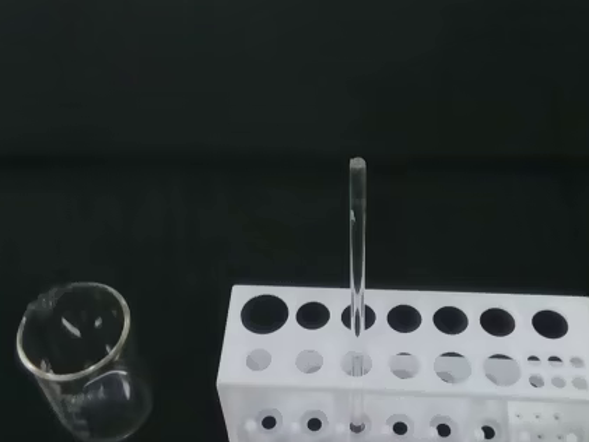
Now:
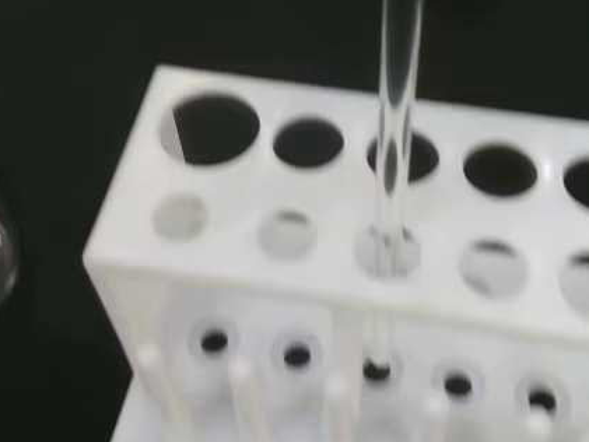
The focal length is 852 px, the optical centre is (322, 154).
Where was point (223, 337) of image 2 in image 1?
[273, 421]
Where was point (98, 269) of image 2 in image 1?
[222, 388]
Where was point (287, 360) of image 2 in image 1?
[309, 427]
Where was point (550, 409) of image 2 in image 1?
[448, 435]
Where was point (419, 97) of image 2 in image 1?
[362, 268]
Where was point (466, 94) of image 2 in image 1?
[389, 264]
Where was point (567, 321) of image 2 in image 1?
[438, 385]
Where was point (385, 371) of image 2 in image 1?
[362, 426]
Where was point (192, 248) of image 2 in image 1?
[267, 373]
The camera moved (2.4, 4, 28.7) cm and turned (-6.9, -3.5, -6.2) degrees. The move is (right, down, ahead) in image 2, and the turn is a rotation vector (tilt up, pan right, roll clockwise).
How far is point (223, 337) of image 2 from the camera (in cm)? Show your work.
Match in image 1: (273, 421)
Lens distortion: small
Without the rotation = (273, 421) rotated by (6.9, 3.5, 6.2) degrees = (304, 308)
Parallax in x = 304 - 223 = 81 px
Pixels from centre = 304 - 322 = -18 px
Depth = (focal length × move right - pixels from centre × move ahead) / parallax = (852 × 2.4 - (-18) × 28.7) / 81 = (2044.8 - (-516.6)) / 81 = 2561.4 / 81 = 31.6 cm
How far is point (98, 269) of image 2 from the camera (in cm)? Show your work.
Match in image 1: (222, 388)
Lens distortion: small
Without the rotation = (222, 388) rotated by (6.9, 3.5, 6.2) degrees = (258, 271)
Parallax in x = 258 - 98 = 160 px
Pixels from centre = 258 - 322 = -64 px
Depth = (focal length × move right - pixels from centre × move ahead) / parallax = (852 × 2.4 - (-64) × 28.7) / 160 = (2044.8 - (-1836.8)) / 160 = 3881.6 / 160 = 24.3 cm
